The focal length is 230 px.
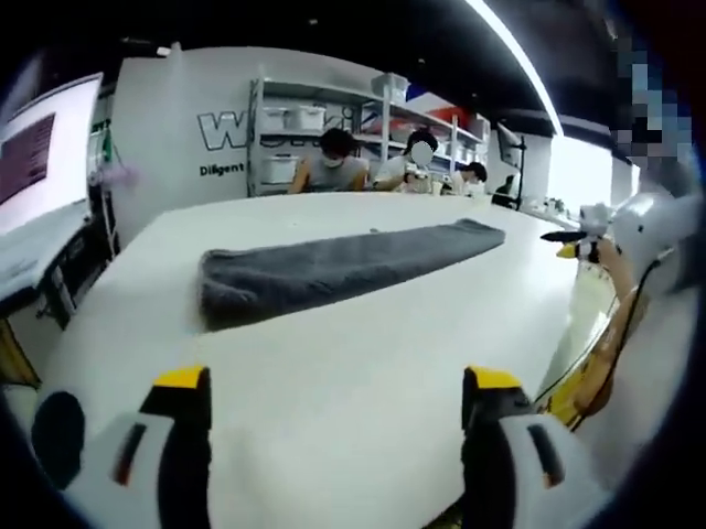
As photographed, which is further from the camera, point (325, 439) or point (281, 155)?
point (281, 155)

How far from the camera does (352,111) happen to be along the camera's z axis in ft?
8.601

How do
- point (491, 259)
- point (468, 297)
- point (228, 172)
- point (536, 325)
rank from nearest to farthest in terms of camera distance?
1. point (536, 325)
2. point (468, 297)
3. point (491, 259)
4. point (228, 172)

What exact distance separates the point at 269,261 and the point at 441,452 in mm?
313

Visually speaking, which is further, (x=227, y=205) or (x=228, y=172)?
(x=228, y=172)

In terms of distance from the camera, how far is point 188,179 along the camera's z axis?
1954 mm

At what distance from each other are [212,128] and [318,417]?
2.791m

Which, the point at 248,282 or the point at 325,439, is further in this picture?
the point at 248,282

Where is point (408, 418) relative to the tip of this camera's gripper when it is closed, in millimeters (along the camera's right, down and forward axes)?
(45, 56, 10)

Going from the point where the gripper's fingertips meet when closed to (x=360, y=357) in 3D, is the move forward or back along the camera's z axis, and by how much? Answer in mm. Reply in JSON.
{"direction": "forward", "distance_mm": 68}

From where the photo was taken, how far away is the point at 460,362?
182 millimetres

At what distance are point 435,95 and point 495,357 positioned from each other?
4834 mm

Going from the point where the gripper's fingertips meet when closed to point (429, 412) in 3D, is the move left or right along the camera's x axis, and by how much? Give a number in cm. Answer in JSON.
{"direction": "right", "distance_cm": 6.2}

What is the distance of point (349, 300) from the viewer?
0.914 feet

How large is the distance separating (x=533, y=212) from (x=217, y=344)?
413.0 cm

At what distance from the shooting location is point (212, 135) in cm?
193.2

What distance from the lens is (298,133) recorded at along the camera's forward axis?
6.544 ft

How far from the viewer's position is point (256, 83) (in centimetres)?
190.3

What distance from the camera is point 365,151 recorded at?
9.311ft

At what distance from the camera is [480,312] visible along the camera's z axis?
254 mm

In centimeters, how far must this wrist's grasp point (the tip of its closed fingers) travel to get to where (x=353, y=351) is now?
8.1

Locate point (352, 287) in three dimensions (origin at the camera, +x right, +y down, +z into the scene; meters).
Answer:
(0.006, 0.027, 0.294)

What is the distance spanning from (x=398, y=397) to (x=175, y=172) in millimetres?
2754

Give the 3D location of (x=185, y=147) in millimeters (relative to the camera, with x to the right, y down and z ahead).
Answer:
(-1733, -1274, 1812)

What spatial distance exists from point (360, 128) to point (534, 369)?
128.86 inches

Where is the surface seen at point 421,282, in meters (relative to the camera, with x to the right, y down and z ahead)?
(0.108, 0.024, 0.326)

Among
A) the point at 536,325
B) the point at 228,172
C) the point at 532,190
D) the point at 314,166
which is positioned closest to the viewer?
the point at 536,325
